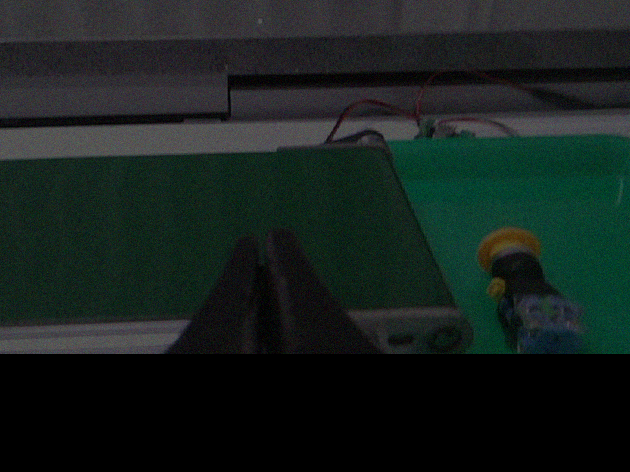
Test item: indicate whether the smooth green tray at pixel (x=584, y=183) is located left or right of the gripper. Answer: right
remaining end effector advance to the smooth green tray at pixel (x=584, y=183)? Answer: 0.323 m
